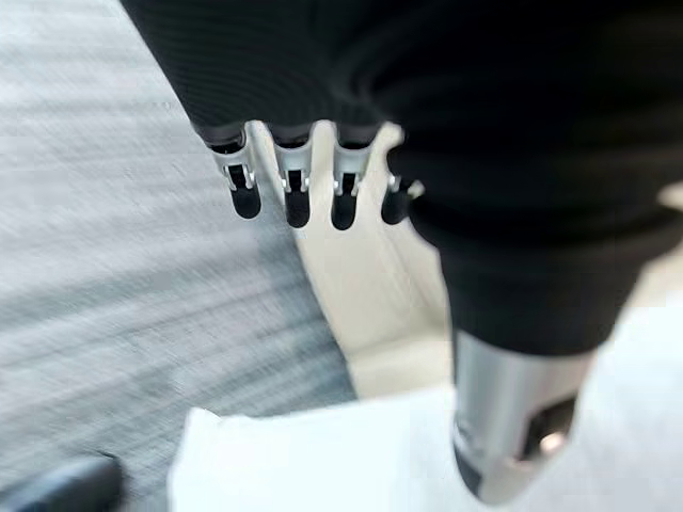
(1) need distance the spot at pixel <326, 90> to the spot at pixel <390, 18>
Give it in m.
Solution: 0.022 metres.
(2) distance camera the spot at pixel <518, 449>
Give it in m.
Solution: 0.090 metres.
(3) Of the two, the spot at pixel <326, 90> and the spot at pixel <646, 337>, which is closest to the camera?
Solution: The spot at pixel <326, 90>.
